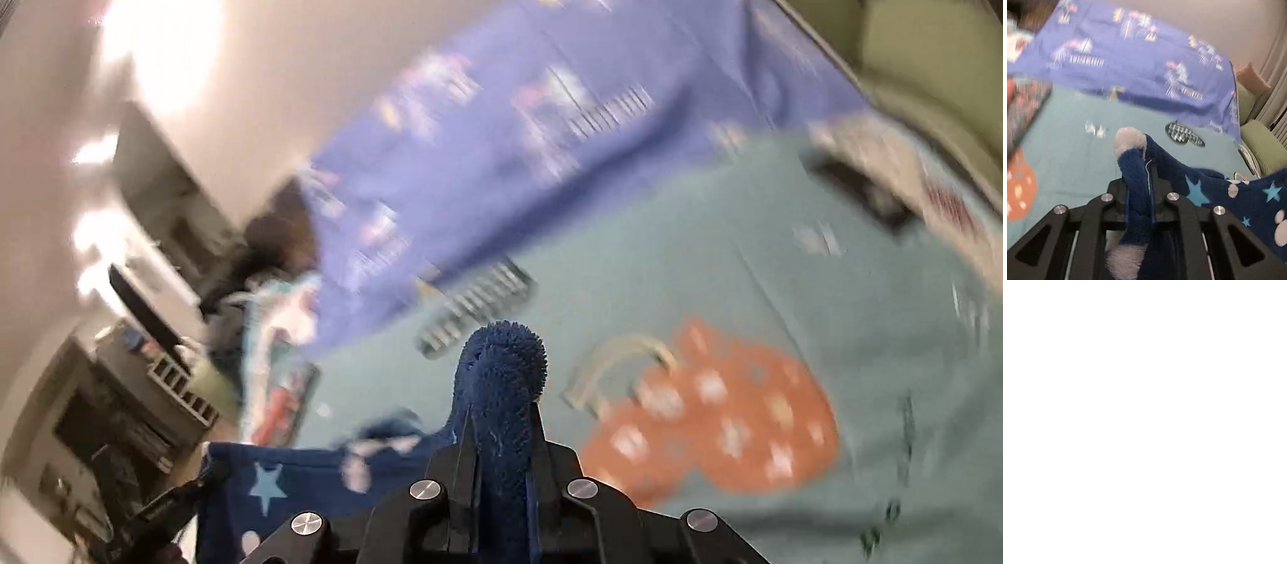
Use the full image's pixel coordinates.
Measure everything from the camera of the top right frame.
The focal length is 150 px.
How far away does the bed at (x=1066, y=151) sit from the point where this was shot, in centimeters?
21.8 centimeters
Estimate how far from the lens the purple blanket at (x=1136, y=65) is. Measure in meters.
0.706 meters
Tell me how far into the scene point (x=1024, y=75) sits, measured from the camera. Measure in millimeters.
407 millimeters
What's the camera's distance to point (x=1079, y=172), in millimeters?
200 millimeters
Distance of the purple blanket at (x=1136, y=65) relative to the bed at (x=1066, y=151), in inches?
24.9 inches
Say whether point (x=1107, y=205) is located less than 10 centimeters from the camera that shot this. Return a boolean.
true
